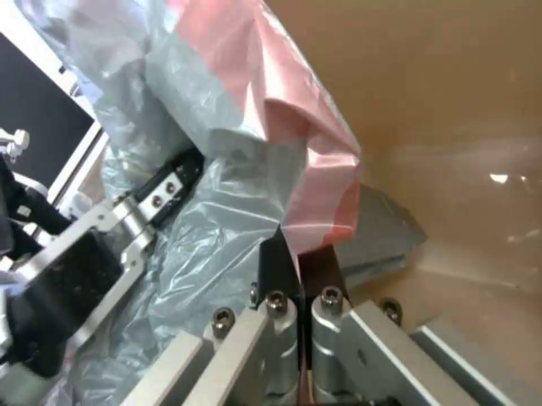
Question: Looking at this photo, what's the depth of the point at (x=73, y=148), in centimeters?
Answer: 513 centimeters

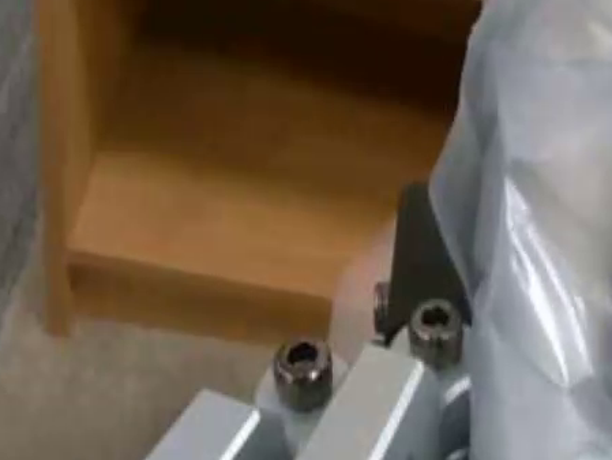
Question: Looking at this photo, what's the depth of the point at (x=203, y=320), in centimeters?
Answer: 52 centimeters

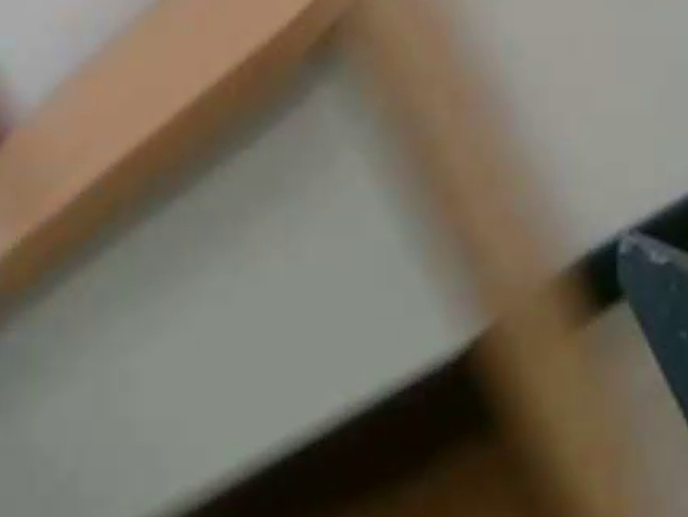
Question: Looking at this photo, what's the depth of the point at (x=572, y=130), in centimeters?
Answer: 75 centimeters

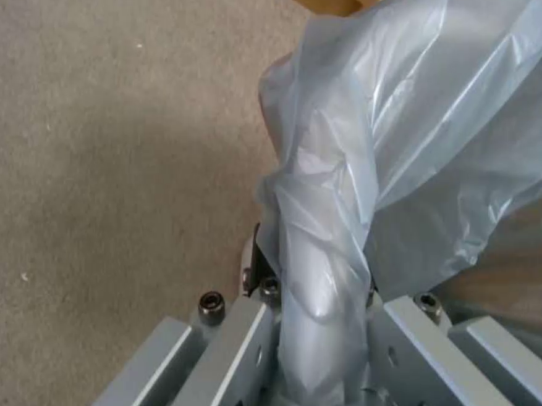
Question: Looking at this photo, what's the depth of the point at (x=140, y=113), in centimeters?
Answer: 30 centimeters

